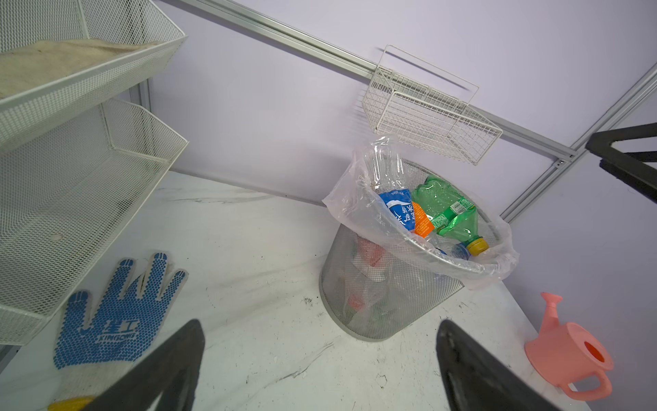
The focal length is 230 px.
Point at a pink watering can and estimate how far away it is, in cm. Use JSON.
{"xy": [569, 359], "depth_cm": 52.2}
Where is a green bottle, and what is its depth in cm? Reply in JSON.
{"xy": [447, 210], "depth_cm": 43.2}
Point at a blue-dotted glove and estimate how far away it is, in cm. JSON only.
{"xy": [110, 320], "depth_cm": 36.1}
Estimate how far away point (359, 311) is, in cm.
42.8
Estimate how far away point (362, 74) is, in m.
0.530
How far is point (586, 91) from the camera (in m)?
0.613
